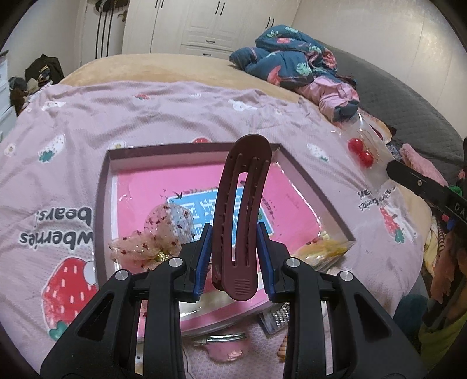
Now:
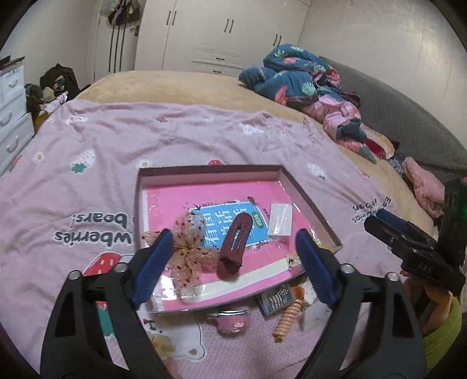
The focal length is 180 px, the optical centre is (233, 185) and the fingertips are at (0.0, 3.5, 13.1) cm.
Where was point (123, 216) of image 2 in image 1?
[86, 210]
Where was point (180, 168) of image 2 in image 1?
[158, 148]
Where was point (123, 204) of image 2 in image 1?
[89, 195]
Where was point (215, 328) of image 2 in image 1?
[205, 353]
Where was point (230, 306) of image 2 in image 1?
[223, 331]
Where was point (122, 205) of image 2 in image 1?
[87, 197]
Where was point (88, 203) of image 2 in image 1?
[52, 197]
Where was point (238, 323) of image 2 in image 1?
[234, 352]
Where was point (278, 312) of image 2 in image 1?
[284, 328]
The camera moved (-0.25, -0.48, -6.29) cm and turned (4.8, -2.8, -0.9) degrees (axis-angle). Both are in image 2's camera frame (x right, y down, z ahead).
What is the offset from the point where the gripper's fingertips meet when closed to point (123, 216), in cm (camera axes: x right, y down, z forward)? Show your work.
Same point in image 1: (86, 210)
Lens distortion: too large to triangulate
Depth ≈ 22.9 cm
Right of the camera ≈ -16.4 cm
Down from the camera ≈ 4.5 cm
From the fingertips = (right, down, depth) − fingertips = (-16.4, 4.5, 22.9) − (0.0, 3.5, 13.1) = (-16.4, 1.0, 9.8) cm
Would closing now pinch that exact spot? no
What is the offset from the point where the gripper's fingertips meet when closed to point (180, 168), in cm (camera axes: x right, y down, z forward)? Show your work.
Same point in image 1: (158, 148)
Lens distortion: too large to triangulate
Depth ≈ 30.7 cm
Right of the camera ≈ -9.2 cm
Down from the camera ≈ -3.0 cm
From the fingertips = (right, down, depth) − fingertips = (-9.2, -3.0, 30.7) − (0.0, 3.5, 13.1) = (-9.2, -6.5, 17.6) cm
Would closing now pinch that exact spot? no
